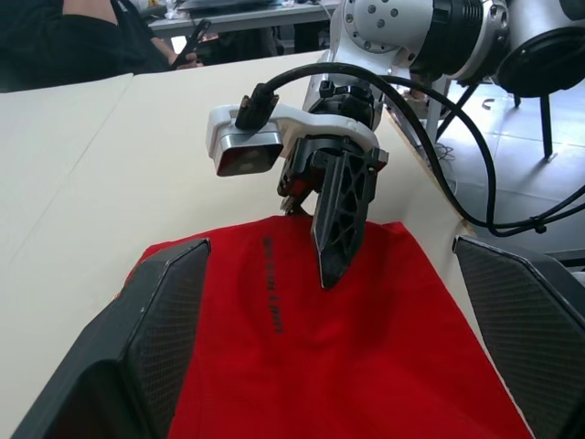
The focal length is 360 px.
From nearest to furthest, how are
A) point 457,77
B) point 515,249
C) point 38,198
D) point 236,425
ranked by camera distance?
point 515,249 < point 236,425 < point 457,77 < point 38,198

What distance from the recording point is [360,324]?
0.735 ft

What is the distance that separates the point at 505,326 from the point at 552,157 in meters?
1.669

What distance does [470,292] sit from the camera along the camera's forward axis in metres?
0.096

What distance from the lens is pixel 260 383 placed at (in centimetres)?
20.1

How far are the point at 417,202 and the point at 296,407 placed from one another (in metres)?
0.200

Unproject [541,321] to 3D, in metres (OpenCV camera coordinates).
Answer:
(0.047, 0.019, 0.067)

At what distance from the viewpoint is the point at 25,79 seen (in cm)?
83.7

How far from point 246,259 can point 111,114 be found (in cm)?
42.8

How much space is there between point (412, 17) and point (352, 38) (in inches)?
1.67

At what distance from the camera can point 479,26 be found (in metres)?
0.245

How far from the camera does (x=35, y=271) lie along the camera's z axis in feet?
0.956

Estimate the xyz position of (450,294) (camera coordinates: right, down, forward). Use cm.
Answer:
(10.4, 5.0, 23.6)

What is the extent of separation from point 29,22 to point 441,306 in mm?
1060

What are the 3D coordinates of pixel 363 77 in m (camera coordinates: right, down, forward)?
(0.043, -0.085, 0.214)

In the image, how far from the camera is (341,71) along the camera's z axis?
0.210 m

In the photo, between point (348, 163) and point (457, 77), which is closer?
point (348, 163)

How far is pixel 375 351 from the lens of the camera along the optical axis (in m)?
0.212

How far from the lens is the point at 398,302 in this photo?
0.234 metres

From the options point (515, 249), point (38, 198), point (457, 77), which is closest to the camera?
point (515, 249)

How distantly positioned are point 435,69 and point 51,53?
935 millimetres

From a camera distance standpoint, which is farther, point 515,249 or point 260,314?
point 260,314
